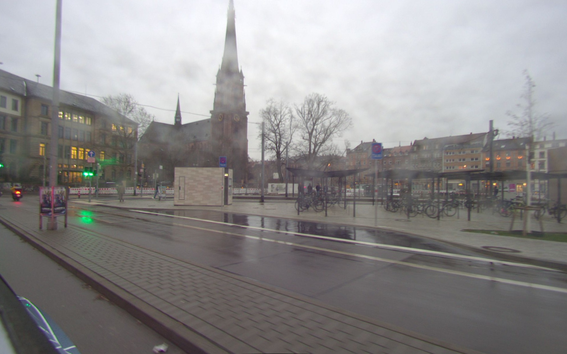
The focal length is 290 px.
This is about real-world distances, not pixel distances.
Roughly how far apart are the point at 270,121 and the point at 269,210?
4918 cm

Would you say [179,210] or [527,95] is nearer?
[527,95]

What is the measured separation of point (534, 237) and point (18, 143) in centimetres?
8152

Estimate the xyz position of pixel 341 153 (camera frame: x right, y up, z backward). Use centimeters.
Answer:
(1316, 464, -6242)

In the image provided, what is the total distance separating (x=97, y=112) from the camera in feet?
207

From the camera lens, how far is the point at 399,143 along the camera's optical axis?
11251 millimetres

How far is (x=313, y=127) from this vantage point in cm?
6092

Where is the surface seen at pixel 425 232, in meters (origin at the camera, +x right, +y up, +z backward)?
(4.95, -1.86, -9.95)

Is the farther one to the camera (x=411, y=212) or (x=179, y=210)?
(x=179, y=210)

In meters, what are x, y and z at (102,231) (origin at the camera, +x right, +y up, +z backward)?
(-5.56, -1.71, -9.29)

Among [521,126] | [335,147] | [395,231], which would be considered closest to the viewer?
[395,231]

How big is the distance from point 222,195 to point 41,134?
64314 mm

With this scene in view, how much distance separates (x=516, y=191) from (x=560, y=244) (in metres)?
18.2

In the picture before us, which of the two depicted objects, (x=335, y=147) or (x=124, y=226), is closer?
(x=124, y=226)

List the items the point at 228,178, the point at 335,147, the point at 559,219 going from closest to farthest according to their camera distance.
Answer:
the point at 559,219 < the point at 228,178 < the point at 335,147

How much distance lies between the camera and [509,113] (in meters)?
11.5

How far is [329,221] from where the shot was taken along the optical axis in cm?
1298

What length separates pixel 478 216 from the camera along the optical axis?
54.8ft

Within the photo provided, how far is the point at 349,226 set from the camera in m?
11.5

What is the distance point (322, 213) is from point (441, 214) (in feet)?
20.9

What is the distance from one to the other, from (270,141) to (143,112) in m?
28.9

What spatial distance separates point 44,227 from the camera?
9371 mm

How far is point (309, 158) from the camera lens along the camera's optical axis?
6325cm
